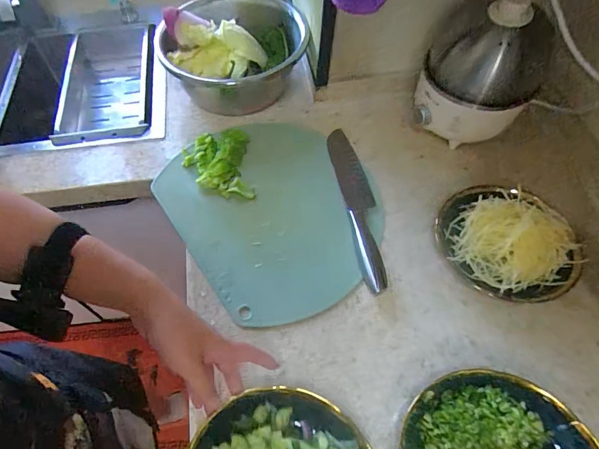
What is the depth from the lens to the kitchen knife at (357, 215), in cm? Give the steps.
Edges: (338, 129), (383, 291)
Real size across the view ≈ 24.7 cm
Apparent size = √((383 - 338)² + (291 - 129)²) = 168 px
Focal length ≈ 390 px
Depth = focal length · real size / apparent size = 390 · 24.7 / 168 = 57.3 cm
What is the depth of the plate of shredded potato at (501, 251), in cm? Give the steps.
Edges: (439, 245), (581, 246)
Real size across the view ≈ 18.3 cm
Apparent size = √((581 - 439)² + (246 - 245)²) = 142 px
Depth = focal length · real size / apparent size = 390 · 18.3 / 142 = 50.3 cm
